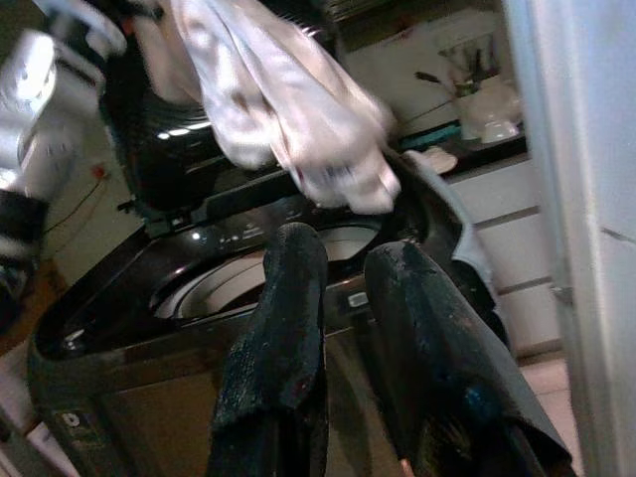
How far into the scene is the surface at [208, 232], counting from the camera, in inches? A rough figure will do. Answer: 31 inches
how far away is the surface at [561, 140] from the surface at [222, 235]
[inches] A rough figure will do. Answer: 25 inches
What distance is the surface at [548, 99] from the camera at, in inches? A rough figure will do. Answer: 11 inches
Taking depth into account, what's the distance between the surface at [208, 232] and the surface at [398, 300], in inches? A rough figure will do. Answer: 30 inches
